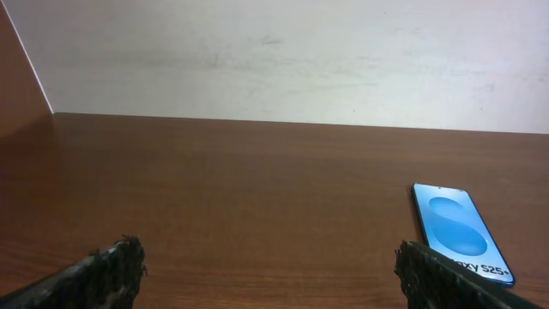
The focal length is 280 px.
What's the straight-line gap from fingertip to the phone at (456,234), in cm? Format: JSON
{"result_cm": 32.5}

